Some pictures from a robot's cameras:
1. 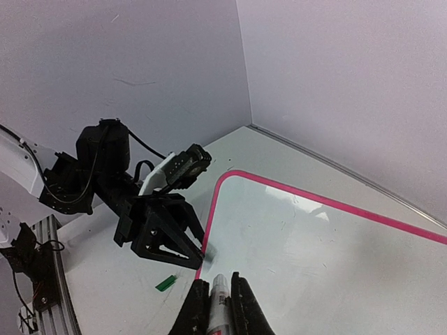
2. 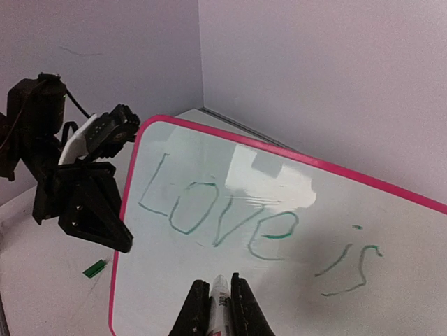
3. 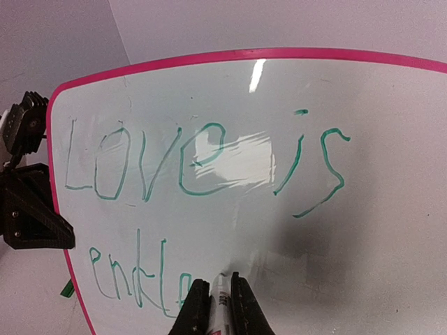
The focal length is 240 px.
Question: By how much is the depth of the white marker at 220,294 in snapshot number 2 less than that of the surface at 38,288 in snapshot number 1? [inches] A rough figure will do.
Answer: 12 inches

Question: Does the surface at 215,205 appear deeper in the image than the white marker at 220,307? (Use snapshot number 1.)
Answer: yep

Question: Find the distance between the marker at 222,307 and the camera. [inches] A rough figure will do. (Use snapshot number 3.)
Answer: 3 inches

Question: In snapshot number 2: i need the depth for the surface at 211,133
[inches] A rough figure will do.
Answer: 7 inches

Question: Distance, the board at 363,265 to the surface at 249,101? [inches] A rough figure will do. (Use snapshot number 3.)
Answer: 4 inches

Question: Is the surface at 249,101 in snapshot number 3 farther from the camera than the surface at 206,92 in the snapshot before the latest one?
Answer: nope

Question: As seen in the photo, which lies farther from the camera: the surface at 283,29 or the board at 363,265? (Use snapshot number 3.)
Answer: the surface at 283,29

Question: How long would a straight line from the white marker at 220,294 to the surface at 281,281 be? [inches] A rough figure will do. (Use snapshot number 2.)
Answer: 3 inches

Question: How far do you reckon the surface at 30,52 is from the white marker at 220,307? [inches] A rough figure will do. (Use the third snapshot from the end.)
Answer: 24 inches

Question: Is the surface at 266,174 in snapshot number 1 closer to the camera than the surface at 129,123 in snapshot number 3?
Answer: nope

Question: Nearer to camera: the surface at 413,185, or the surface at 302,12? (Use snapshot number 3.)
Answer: the surface at 413,185

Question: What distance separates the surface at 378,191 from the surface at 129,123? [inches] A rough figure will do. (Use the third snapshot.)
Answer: 6 inches

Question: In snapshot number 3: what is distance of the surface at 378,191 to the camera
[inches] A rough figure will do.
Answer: 4 inches

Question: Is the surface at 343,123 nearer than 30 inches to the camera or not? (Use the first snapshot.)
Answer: yep

